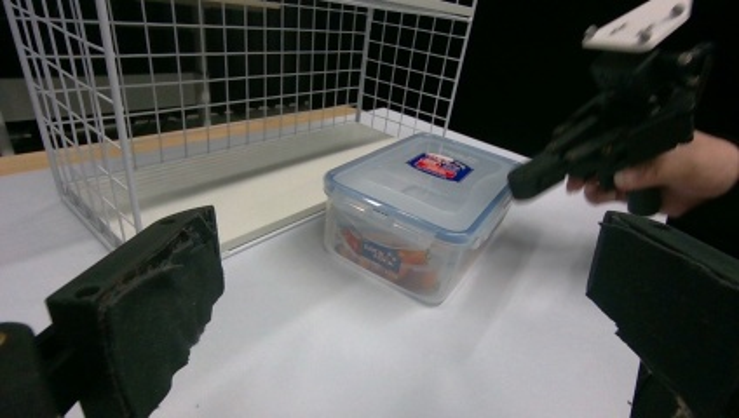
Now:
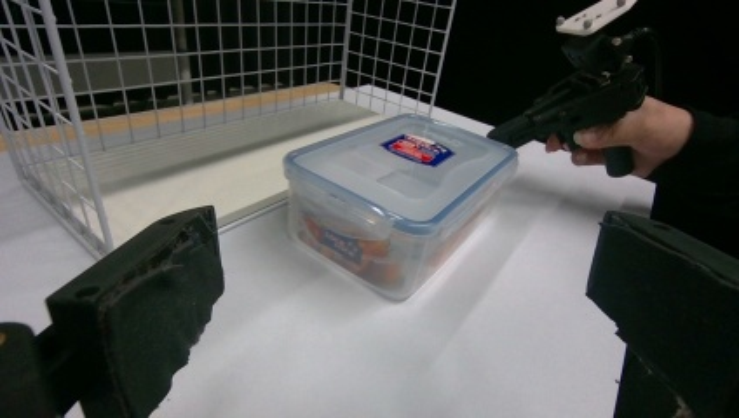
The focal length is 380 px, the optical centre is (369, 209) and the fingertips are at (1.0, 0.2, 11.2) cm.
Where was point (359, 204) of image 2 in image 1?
[402, 217]
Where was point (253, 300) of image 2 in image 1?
[290, 304]
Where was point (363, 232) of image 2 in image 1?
[404, 242]
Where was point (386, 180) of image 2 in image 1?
[419, 195]
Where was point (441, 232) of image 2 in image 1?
[475, 241]
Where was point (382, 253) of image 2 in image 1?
[421, 261]
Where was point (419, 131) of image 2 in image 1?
[435, 149]
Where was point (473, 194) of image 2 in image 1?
[496, 206]
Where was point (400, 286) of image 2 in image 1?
[435, 291]
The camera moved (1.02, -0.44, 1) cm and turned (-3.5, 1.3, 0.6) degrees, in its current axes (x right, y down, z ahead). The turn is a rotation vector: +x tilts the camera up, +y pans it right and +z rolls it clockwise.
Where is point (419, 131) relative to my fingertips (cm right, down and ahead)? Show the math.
In image 1: (435, 149)
Lens distortion: small
Without the rotation = (435, 149) rotated by (3.5, -1.3, -0.6) degrees = (426, 125)
Shift in x = 426 − 419 = 7 px, too small to triangulate
Depth by eye ≈ 34.3 cm
Right of the camera = (x − centre x) × depth ÷ focal length = (419 − 369) × 34.3 ÷ 380 = 4.5 cm
Down from the camera = (y − centre y) × depth ÷ focal length = (131 − 209) × 34.3 ÷ 380 = -7.0 cm
From the fingertips = (right, down, depth) − fingertips = (4.5, -7.0, 34.3) − (1.0, 0.2, 11.2) = (3.5, -7.2, 23.1) cm
Would closing now pinch that exact spot? no
